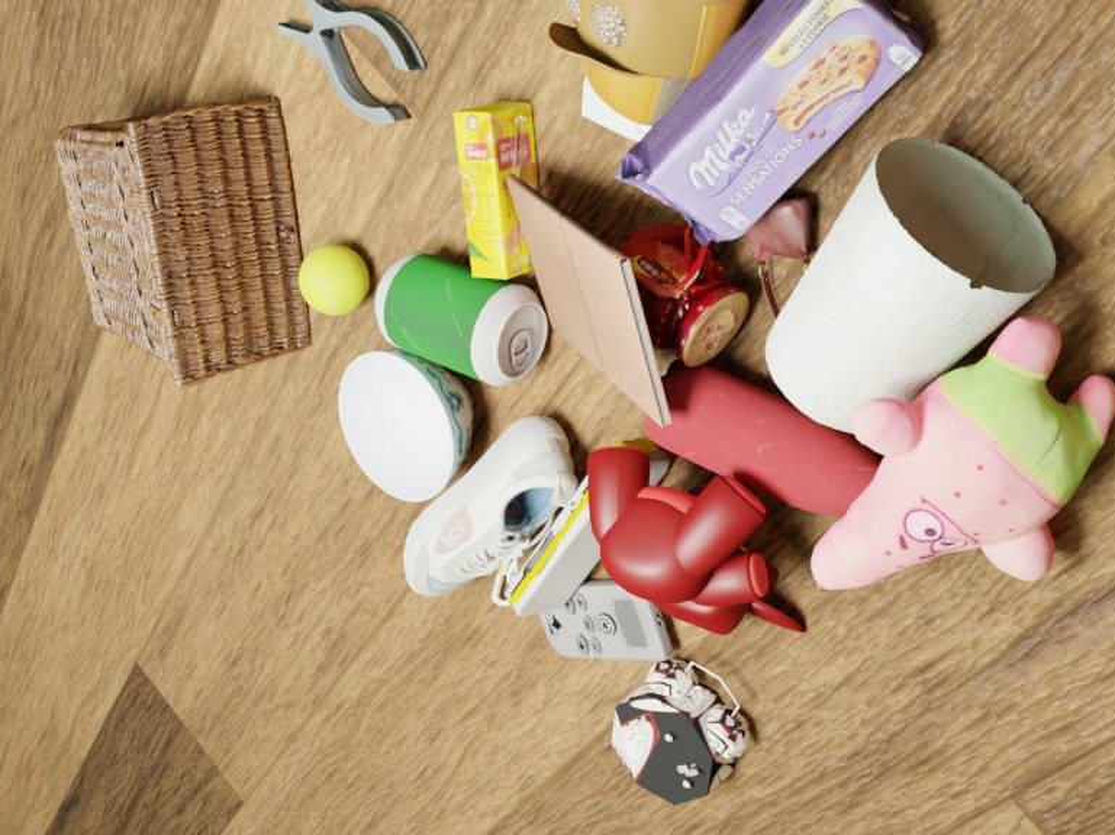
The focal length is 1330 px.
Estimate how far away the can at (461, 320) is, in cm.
115.5
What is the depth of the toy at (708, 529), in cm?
106.7
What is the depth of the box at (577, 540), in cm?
116.3
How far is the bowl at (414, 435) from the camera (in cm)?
124.2
